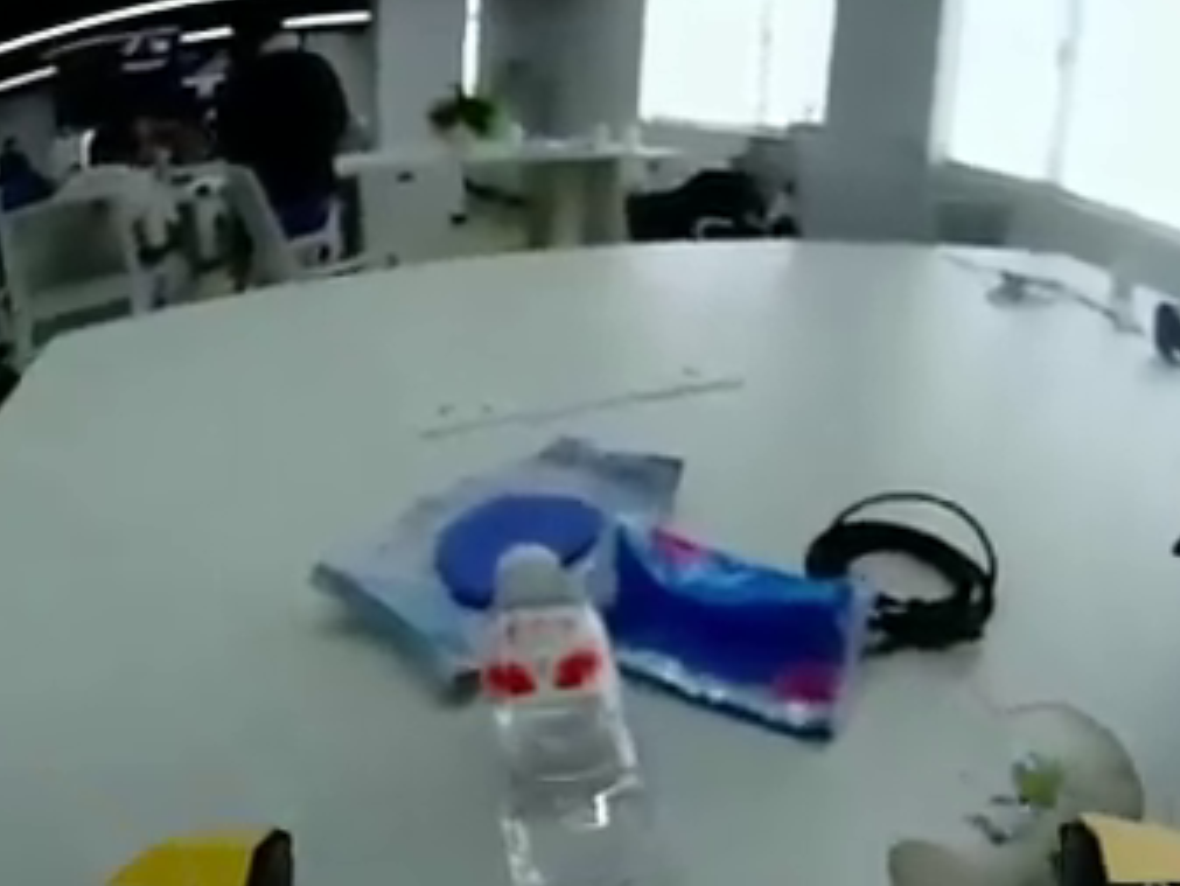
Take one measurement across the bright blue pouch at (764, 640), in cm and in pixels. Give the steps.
Physical size: about 12.1 cm
Endpoints: (611, 597), (853, 666)
Size in pixels = sqrt((853 - 611)^2 + (666 - 597)^2) = 252 px
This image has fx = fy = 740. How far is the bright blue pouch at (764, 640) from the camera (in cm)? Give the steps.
Distance from the camera = focal length * physical size / size in pixels = 740 * 12.1 / 252 = 35.5 cm
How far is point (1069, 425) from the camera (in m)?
0.654
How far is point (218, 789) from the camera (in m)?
0.259
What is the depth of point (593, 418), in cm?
58.2
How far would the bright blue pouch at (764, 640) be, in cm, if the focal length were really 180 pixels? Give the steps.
Distance from the camera = focal length * physical size / size in pixels = 180 * 12.1 / 252 = 8.6 cm
